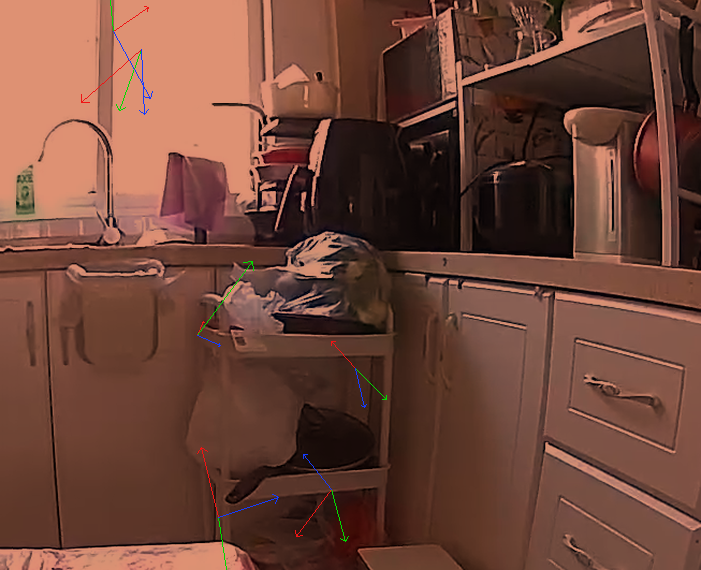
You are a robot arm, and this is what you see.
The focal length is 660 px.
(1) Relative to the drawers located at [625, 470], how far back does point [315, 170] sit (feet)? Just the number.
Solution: 2.6
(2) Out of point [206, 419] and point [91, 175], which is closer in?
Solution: point [206, 419]
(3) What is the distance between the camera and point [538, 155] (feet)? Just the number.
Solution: 5.2
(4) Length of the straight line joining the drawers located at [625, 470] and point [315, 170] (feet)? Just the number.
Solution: 3.3
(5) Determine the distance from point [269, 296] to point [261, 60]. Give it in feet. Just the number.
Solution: 3.6
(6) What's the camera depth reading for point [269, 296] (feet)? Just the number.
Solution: 4.2
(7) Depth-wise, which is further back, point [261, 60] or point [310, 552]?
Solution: point [261, 60]
